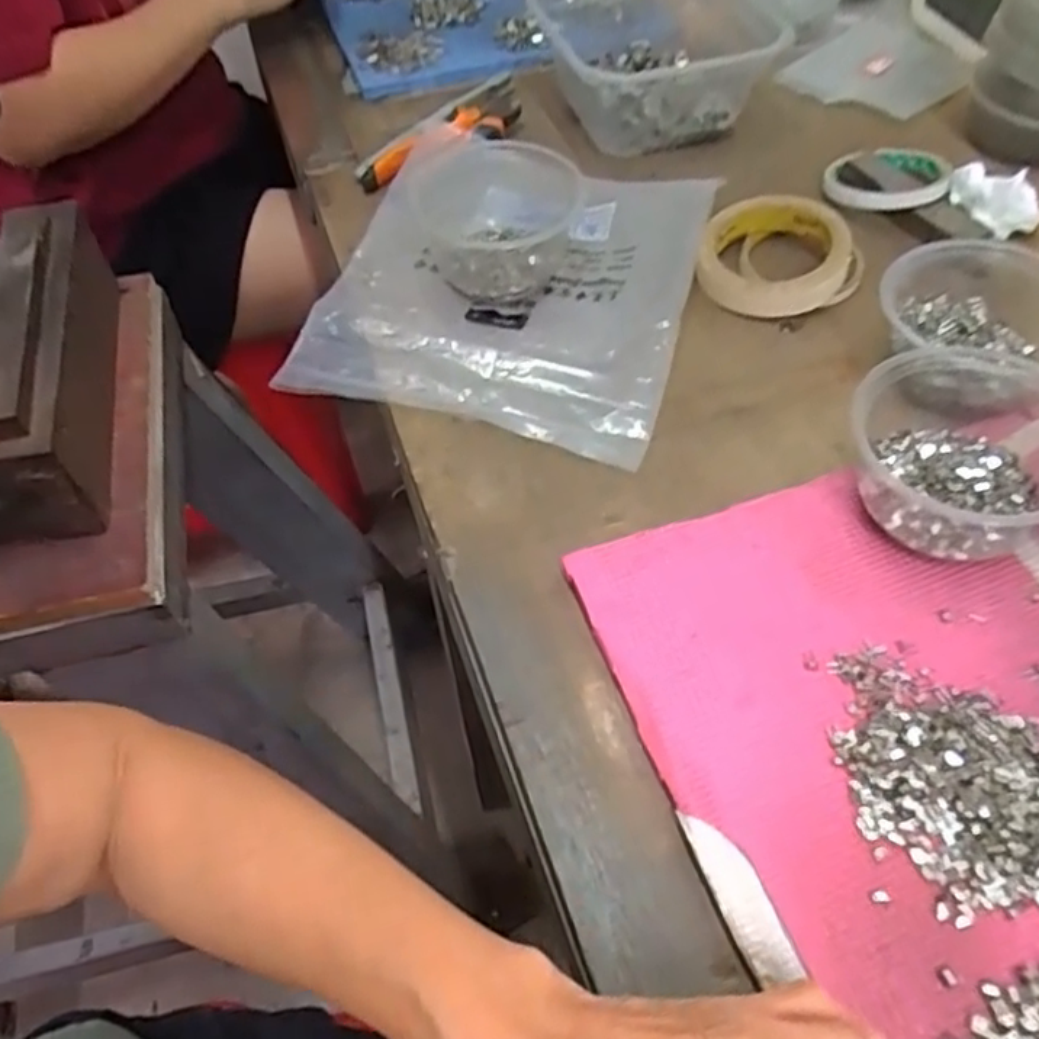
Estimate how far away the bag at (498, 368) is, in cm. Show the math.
Opposite edges: (274, 387), (719, 180)
Physical size: about 32.8 cm
Size in the image = sqrt((719 - 274)^2 + (387 - 180)^2) = 491 px
Focal length: about 850 px
Distance from the camera = focal length * physical size / size in the image = 850 * 32.8 / 491 = 56.8 cm
